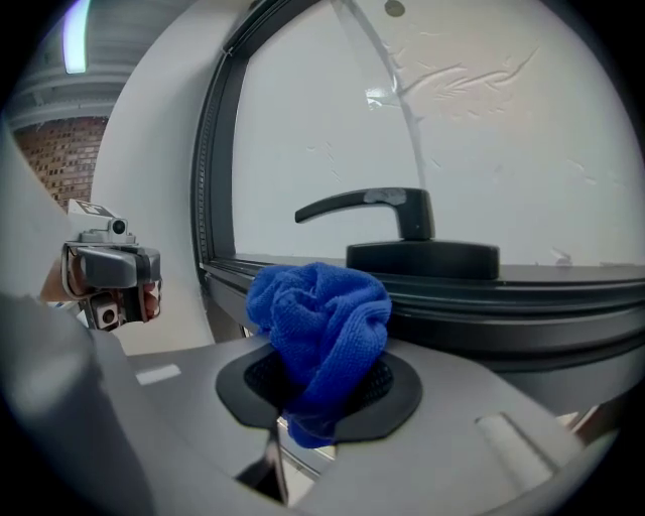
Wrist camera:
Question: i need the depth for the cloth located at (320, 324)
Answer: It's roughly 7.7 centimeters from the lens.

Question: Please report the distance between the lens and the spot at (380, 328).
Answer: Its depth is about 7.3 centimeters.

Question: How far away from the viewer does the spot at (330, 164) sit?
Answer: 18.3 centimeters from the camera.

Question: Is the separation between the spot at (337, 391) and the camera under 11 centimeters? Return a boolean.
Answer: True

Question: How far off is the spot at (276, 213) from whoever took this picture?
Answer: It's roughly 25.7 centimeters from the lens.

